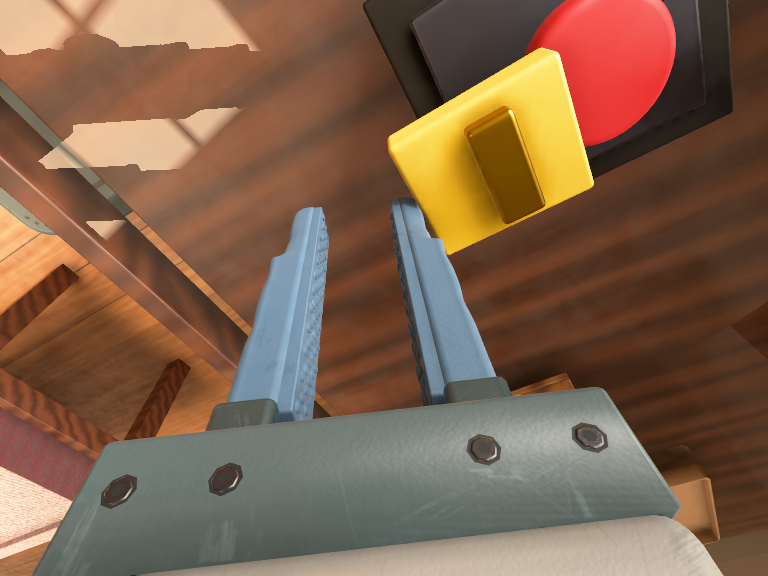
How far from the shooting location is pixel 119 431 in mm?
1743

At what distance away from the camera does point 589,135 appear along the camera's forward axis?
16.6 centimetres

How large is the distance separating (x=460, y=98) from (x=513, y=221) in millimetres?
46

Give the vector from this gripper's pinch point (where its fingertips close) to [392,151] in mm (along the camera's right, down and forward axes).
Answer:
(13, -19, -28)

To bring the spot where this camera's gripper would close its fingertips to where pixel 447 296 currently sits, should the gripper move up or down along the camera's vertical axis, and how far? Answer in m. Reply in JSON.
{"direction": "down", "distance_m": 0.030}

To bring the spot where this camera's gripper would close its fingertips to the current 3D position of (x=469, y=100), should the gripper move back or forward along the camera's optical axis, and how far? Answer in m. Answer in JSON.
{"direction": "back", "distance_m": 0.036}

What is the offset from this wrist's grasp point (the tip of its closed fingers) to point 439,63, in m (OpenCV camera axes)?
(0.036, -0.073, 0.014)

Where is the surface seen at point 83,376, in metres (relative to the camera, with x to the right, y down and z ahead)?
(-1.159, 0.341, 1.541)

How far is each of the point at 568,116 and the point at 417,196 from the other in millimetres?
56

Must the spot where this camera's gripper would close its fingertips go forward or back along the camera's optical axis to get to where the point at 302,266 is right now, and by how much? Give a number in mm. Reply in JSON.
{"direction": "back", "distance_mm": 42}

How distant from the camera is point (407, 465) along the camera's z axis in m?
0.056

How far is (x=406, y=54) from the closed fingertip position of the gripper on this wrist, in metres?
0.084

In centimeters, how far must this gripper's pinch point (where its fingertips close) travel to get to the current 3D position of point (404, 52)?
8.4

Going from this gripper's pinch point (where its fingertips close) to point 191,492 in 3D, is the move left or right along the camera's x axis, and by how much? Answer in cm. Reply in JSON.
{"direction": "left", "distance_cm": 1.6}

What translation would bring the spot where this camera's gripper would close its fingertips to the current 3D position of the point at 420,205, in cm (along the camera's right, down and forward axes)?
(2.4, -0.3, -1.7)

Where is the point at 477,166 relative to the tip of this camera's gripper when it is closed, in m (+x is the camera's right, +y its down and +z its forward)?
(0.043, -0.015, -0.025)

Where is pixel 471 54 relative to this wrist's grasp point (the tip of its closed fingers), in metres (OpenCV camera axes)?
(0.050, -0.076, 0.012)

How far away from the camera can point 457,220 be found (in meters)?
0.153

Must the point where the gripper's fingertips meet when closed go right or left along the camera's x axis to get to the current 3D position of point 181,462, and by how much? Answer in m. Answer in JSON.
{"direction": "left", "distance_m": 0.020}

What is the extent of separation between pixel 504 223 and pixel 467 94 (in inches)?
1.89
